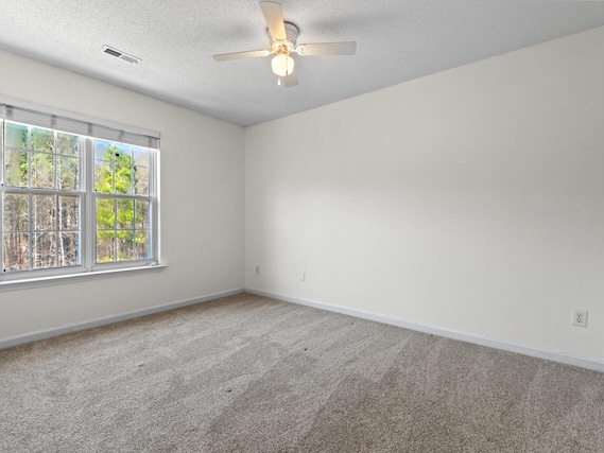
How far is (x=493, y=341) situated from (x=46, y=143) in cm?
456

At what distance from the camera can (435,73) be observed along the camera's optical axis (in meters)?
3.11

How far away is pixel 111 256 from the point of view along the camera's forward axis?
11.0 feet

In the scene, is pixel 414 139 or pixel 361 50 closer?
pixel 361 50

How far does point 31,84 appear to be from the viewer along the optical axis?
268cm

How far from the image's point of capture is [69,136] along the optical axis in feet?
9.79

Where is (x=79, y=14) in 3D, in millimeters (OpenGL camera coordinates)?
(-1585, 1506, -2094)

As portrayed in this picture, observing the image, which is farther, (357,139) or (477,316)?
(357,139)

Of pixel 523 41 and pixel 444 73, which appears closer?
pixel 523 41

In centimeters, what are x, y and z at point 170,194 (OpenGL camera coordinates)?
(-166, 40, -377)

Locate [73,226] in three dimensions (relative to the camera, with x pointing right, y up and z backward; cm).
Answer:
(-235, 0, -303)

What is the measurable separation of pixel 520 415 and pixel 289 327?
78.3 inches

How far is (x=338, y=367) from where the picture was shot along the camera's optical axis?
2.39 metres

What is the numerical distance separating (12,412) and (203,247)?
2.60m

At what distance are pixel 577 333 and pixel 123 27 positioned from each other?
4231mm

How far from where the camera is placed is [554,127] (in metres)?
2.58

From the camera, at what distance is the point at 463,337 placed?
2972mm

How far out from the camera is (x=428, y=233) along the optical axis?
3.18 metres

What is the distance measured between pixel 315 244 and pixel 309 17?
2.52 metres

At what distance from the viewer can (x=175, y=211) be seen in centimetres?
384

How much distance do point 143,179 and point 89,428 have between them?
273 cm
